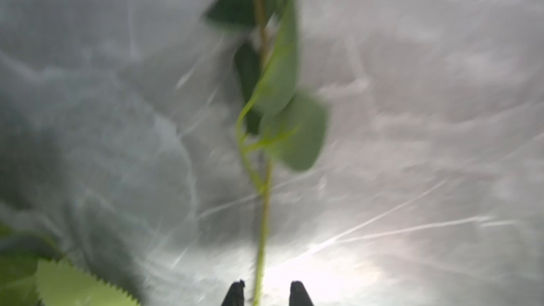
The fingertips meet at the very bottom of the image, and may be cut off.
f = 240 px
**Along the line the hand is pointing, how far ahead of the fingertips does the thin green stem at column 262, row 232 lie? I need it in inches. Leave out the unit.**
1.4

